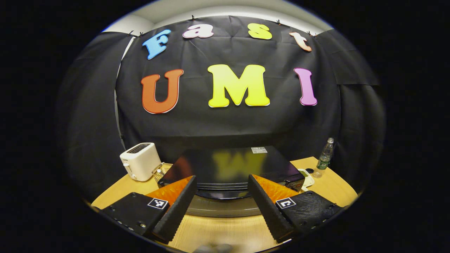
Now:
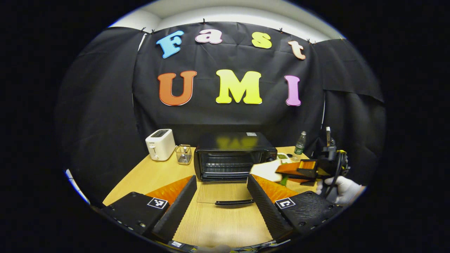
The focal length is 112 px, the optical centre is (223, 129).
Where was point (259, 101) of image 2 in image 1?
[266, 102]
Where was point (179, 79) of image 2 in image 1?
[163, 80]
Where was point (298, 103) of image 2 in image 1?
[314, 102]
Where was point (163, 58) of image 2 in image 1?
[148, 59]
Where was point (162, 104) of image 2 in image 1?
[145, 112]
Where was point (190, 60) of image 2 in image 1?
[176, 58]
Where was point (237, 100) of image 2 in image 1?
[237, 102]
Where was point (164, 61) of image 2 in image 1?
[148, 63]
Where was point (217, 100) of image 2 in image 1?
[210, 104]
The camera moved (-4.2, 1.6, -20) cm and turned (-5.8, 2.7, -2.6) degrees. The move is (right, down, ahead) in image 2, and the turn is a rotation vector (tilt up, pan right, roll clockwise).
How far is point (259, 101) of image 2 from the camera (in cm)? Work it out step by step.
In image 1: (266, 102)
Lens distortion: too large to triangulate
Depth by eye ~ 73.9 cm
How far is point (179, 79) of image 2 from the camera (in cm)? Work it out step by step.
In image 1: (163, 80)
Lens distortion: too large to triangulate
Depth by eye ~ 67.4 cm
